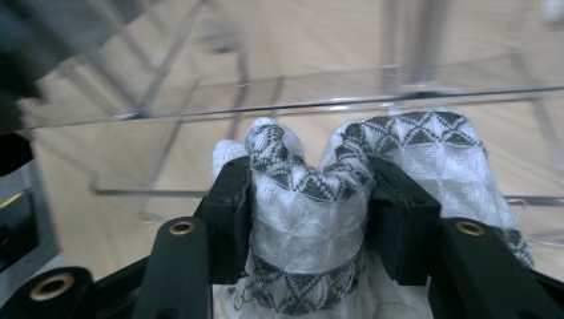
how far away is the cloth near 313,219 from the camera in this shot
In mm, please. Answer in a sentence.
The camera sees the cloth near 313,219 at a depth of 69 millimeters.

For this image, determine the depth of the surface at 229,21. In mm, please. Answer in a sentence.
In camera coordinates, the surface at 229,21 has a depth of 305 millimeters.

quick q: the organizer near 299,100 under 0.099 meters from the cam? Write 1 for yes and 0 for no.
0

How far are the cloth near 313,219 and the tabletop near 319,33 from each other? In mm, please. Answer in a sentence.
Going straight from the cloth near 313,219 to the tabletop near 319,33 covers 223 millimeters.

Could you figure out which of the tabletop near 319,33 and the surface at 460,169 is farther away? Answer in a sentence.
Given the tabletop near 319,33 and the surface at 460,169, the farther one from the lens is the tabletop near 319,33.

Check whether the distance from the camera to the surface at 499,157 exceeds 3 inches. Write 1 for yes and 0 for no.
1

